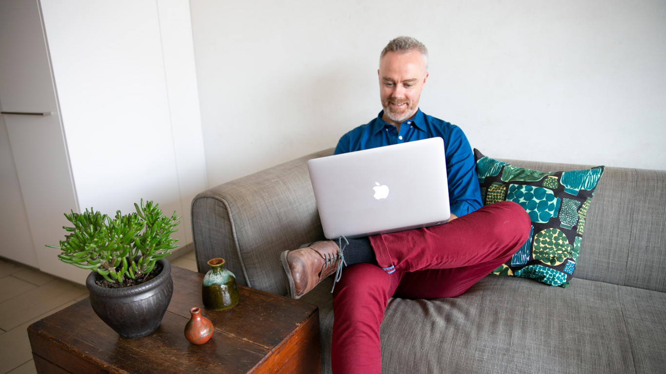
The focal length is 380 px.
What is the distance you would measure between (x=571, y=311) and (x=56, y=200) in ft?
7.58

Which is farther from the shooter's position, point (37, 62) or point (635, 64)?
point (37, 62)

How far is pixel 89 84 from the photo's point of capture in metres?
1.89

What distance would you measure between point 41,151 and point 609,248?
256 cm

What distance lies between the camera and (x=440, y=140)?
107cm

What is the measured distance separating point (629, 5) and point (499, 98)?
1.80 ft

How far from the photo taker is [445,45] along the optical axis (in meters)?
1.76

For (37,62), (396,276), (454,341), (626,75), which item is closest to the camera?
(454,341)

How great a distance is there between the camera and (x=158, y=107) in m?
2.25

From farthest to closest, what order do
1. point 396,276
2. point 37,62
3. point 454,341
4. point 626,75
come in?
1. point 37,62
2. point 626,75
3. point 396,276
4. point 454,341

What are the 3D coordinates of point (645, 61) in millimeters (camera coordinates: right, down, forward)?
(1196, -481, 1467)

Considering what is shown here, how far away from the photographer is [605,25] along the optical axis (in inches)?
58.7

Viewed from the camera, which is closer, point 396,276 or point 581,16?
point 396,276

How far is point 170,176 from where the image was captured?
2369mm

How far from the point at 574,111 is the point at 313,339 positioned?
140 cm

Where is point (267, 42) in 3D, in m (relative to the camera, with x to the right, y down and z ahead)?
(-0.37, -0.82, 2.17)

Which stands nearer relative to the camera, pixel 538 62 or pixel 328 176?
pixel 328 176

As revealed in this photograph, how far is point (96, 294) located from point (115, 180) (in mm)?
1343

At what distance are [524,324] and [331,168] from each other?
0.70m

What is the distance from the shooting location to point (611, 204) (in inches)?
54.9

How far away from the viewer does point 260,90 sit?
2266 millimetres

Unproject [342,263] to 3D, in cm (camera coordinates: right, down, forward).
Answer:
(3, 24, 119)

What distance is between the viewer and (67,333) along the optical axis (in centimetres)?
101
